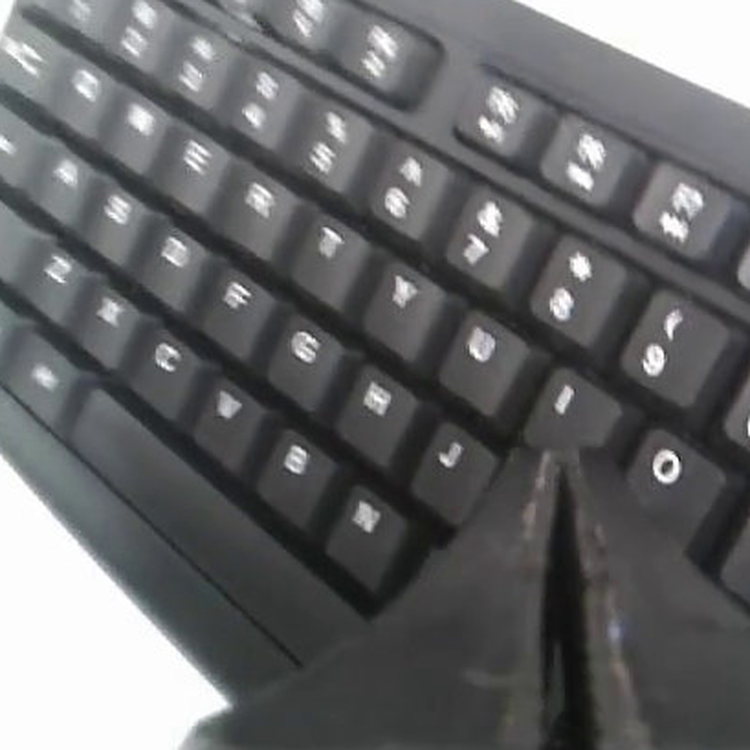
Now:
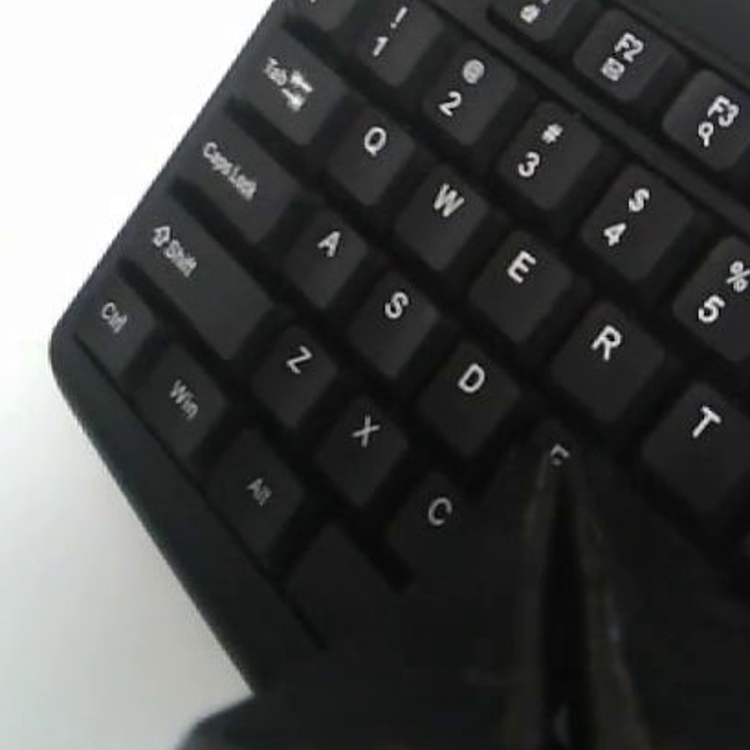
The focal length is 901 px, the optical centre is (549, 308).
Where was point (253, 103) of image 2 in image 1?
[4, 78]
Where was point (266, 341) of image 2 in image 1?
[37, 262]
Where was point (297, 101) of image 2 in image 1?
[33, 70]
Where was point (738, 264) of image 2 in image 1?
[339, 116]
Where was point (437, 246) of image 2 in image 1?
[142, 155]
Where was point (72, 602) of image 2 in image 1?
out of view
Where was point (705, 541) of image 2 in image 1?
[347, 325]
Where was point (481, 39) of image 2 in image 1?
out of view
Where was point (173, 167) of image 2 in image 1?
out of view
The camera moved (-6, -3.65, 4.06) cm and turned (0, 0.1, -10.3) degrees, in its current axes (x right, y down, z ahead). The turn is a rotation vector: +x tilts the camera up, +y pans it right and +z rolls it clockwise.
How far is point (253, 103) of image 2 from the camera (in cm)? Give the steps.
Match in image 1: (4, 78)
Lens distortion: small
With the camera's turn undone = (4, 78) rotated by (0, -0.1, 10.3) degrees = (52, -16)
Parallax in x = 52 - 253 = -201 px
Pixels from centre = 52 - 549 = -497 px
Depth = (focal length × move right - pixels from centre × move ahead) / parallax = (901 × (-6) - (-497) × 4.06) / (-201) = (-5406 - (-2017.82)) / (-201) = -3388.18 / (-201) = 16.9 cm
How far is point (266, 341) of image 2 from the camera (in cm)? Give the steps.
Match in image 1: (37, 262)
Lens distortion: small
With the camera's turn undone = (37, 262) rotated by (0, -0.1, 10.3) degrees = (51, 171)
Parallax in x = 51 - 266 = -215 px
Pixels from centre = 51 - 549 = -498 px
Depth = (focal length × move right - pixels from centre × move ahead) / parallax = (901 × (-6) - (-498) × 4.06) / (-215) = (-5406 - (-2021.88)) / (-215) = -3384.12 / (-215) = 15.7 cm
